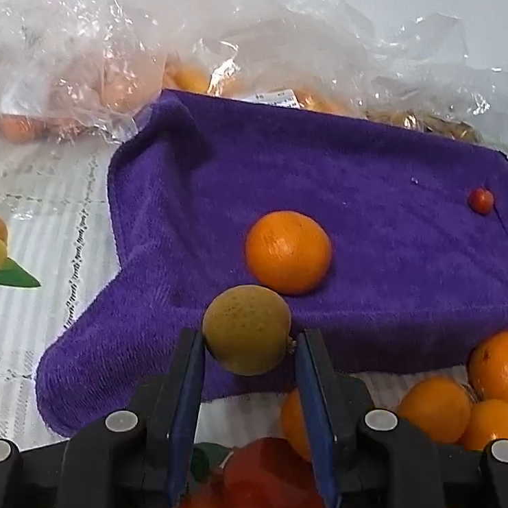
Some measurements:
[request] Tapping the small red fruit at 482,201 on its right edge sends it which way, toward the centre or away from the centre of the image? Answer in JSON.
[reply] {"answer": "toward the centre"}
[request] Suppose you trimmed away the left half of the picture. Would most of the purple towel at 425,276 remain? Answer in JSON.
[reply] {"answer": "yes"}
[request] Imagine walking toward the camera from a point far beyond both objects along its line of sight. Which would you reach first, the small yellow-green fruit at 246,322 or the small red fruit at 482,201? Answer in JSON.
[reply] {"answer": "the small red fruit"}
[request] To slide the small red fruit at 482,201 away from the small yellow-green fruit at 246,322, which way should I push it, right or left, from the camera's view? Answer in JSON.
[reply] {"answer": "right"}
